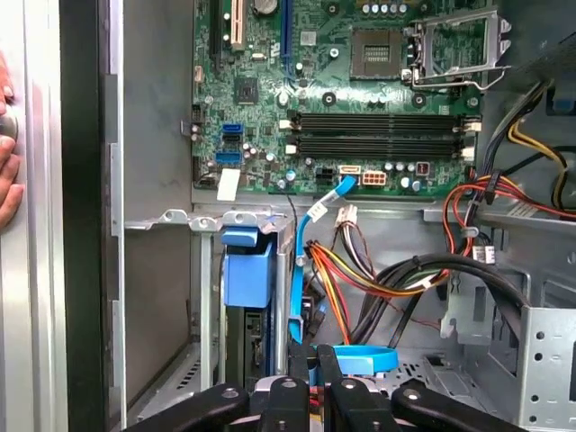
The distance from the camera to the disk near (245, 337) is 185 millimeters.
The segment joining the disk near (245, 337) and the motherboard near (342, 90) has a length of 220 millimeters.
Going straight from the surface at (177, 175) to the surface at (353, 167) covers 147 millimeters.
